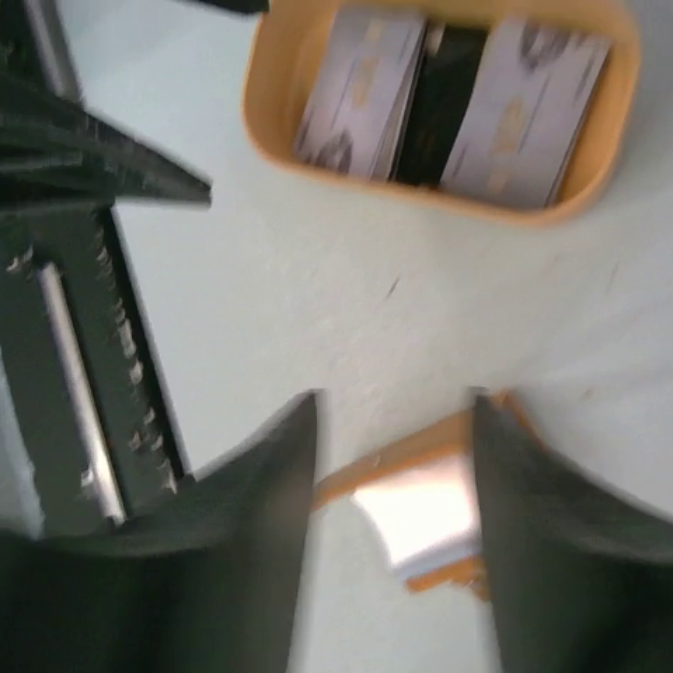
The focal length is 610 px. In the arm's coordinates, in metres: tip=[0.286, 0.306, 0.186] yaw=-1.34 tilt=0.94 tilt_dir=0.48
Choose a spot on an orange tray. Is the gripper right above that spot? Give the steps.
Orange tray: at (293, 27)
Where the gripper would land: (504, 371)
Offset right in the picture ≈ -0.105 m
Offset up in the picture ≈ 0.182 m
Picture right, in the arm's axes = (cos(yaw), sin(yaw)) = (cos(-1.34), sin(-1.34)) = (0.229, -0.973)
Picture up, in the arm's axes = (-sin(yaw), cos(yaw)) = (0.973, 0.229)
Move = offset right · picture right + offset up · picture up = -0.105 · (0.229, -0.973) + 0.182 · (0.973, 0.229) = (0.153, 0.144) m
Goal = tip + move = (0.286, 0.306) + (0.153, 0.144) = (0.439, 0.450) m
Length of the move = √(0.153² + 0.144²) = 0.210 m
Lined up (within 0.02 m)? 0.210 ≥ 0.02, so no
